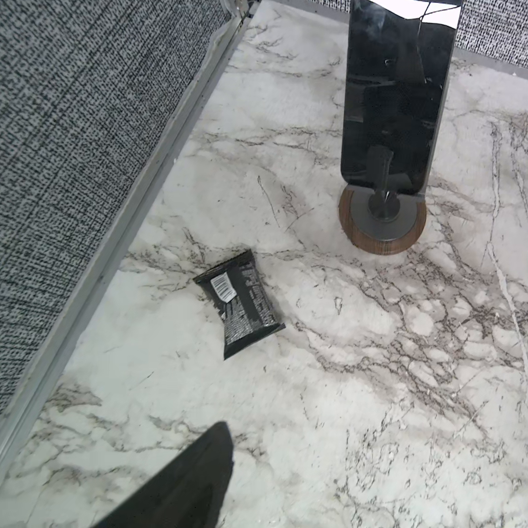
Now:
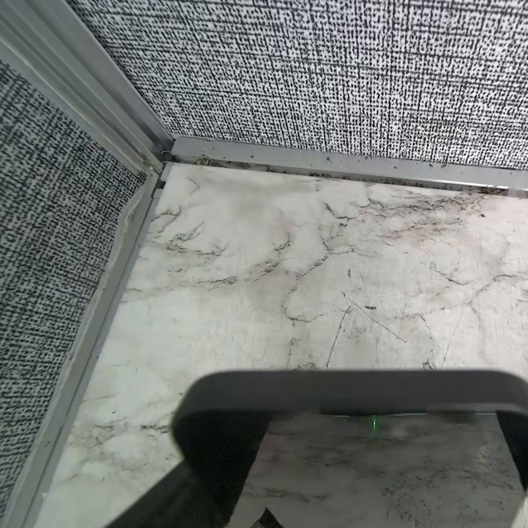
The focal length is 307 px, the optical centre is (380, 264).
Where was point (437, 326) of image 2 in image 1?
hidden
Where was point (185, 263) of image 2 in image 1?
[268, 59]
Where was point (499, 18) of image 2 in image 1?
out of view
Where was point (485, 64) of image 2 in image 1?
out of view
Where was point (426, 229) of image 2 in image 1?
hidden
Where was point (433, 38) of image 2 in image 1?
out of view
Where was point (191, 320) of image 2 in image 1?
[270, 91]
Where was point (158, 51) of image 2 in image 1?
out of view
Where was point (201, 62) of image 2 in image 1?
out of view
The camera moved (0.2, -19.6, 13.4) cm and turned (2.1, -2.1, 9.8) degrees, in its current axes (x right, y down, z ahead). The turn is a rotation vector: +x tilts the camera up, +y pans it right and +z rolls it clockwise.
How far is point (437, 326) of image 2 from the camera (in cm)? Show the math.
Match in image 1: hidden, so can't triangulate
Depth ≈ 24.0 cm
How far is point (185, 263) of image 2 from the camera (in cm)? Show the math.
Match in image 1: (268, 59)
Lens distortion: small, but non-square pixels can throw off triangulation
Depth ≈ 25.5 cm
